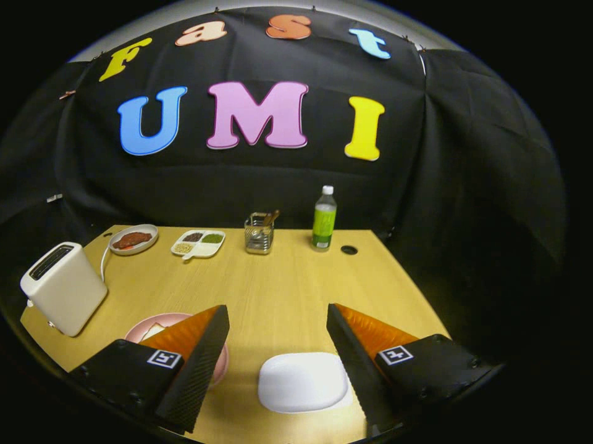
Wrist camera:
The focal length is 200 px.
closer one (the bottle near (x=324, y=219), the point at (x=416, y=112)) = the bottle near (x=324, y=219)
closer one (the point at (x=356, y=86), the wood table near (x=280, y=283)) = the wood table near (x=280, y=283)
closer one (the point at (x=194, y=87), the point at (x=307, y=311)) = the point at (x=307, y=311)
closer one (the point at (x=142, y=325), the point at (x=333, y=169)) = the point at (x=142, y=325)
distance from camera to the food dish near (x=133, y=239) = 54.7 cm
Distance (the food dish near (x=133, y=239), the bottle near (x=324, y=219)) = 65.8 cm
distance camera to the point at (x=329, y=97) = 58.5 cm
